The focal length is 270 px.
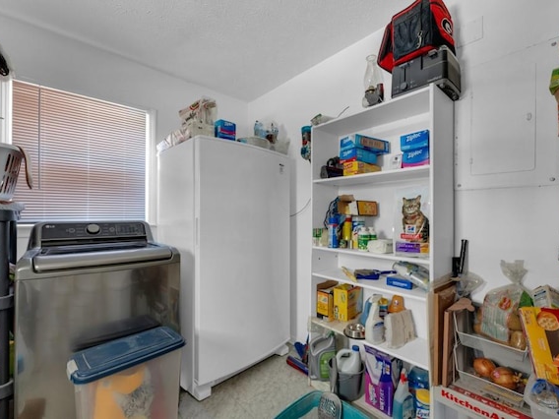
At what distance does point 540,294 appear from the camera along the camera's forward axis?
1.14 metres

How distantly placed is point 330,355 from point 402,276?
0.77 meters

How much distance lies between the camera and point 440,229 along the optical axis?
1358 millimetres

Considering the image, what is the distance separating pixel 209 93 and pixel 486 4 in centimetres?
223

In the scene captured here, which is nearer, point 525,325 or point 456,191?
point 525,325

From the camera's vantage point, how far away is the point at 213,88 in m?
2.71

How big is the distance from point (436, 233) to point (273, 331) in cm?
146

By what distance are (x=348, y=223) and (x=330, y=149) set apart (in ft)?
1.91

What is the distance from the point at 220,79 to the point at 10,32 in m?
1.42

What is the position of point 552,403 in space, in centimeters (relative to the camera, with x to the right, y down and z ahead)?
(100, 71, 96)

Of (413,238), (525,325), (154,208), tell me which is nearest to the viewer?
(525,325)

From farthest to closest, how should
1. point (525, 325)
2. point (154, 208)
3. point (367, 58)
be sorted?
1. point (154, 208)
2. point (367, 58)
3. point (525, 325)

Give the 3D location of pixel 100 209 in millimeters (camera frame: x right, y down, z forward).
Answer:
(-1418, -5, 2192)

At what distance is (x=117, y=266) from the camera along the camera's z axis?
1482 millimetres

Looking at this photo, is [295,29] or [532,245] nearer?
[532,245]

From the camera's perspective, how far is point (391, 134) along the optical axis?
1.77m

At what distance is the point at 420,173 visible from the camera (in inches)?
58.7

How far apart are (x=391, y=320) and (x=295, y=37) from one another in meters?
2.00

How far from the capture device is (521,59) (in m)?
1.28

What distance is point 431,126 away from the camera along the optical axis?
4.31 feet

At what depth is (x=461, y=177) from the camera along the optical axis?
57.8 inches

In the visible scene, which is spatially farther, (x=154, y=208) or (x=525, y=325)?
(x=154, y=208)

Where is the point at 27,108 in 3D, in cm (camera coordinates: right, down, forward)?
(-173, -70, 191)
